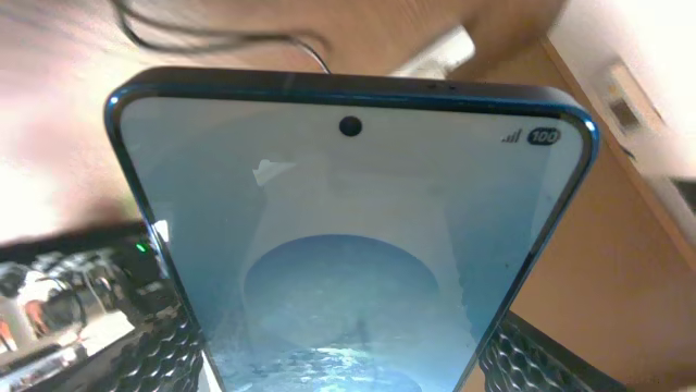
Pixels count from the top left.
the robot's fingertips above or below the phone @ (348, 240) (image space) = below
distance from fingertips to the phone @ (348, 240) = 4.0 cm
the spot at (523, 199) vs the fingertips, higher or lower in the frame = higher
